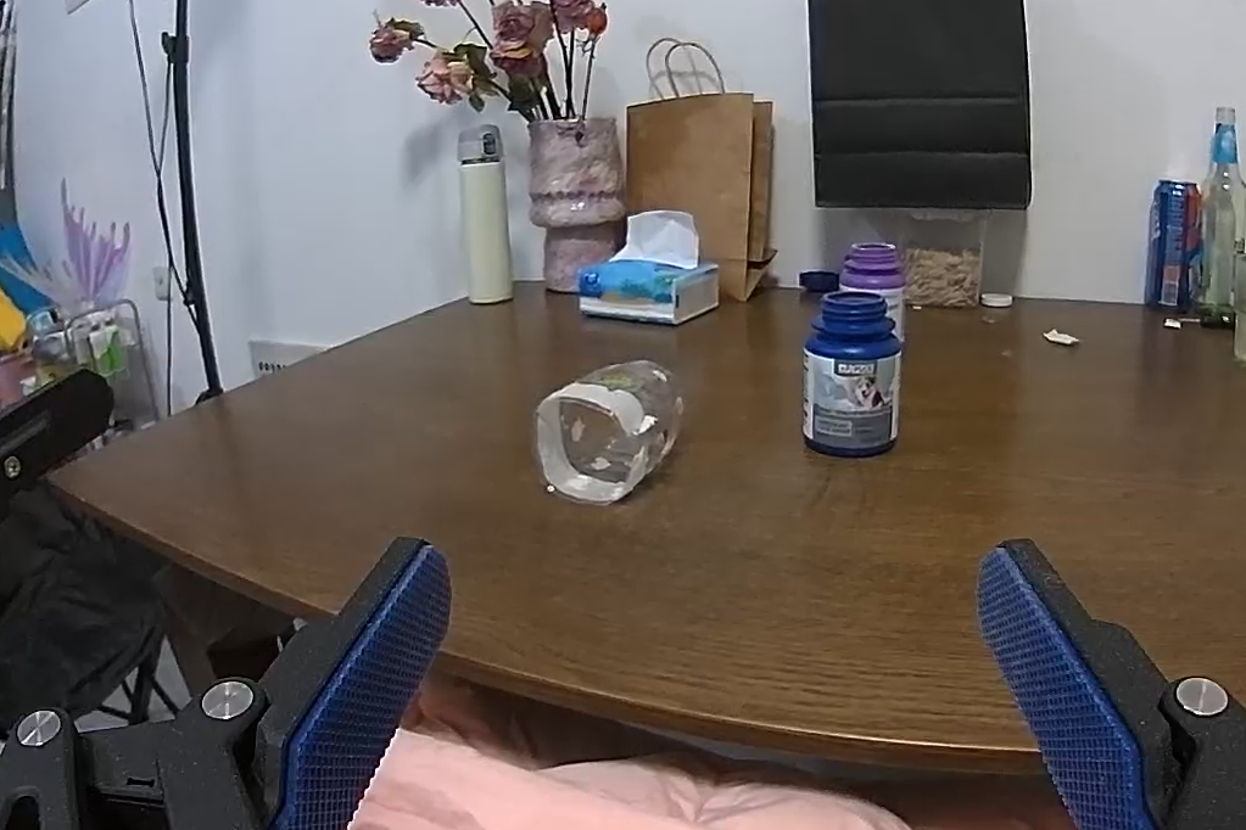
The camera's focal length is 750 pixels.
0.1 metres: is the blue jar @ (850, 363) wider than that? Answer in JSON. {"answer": false}
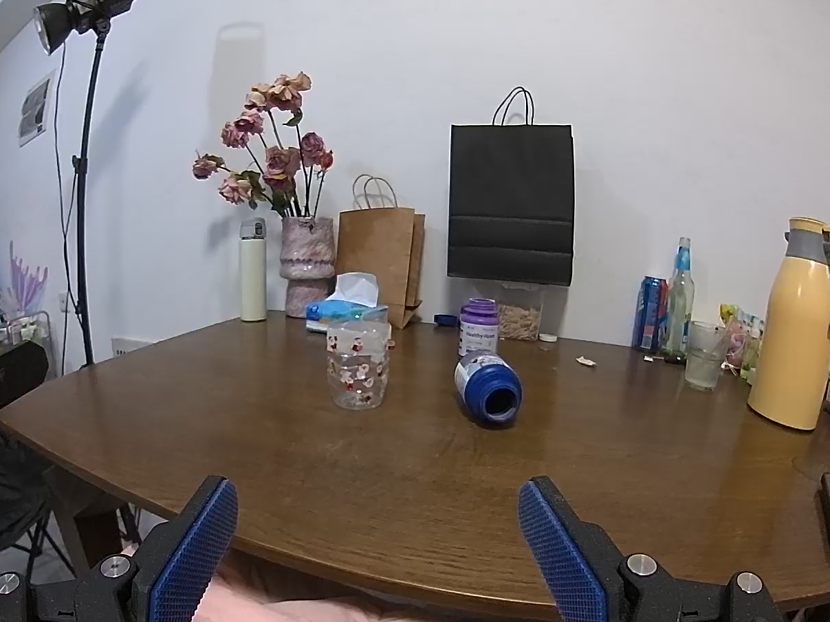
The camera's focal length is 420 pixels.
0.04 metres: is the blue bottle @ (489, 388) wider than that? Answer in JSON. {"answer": true}
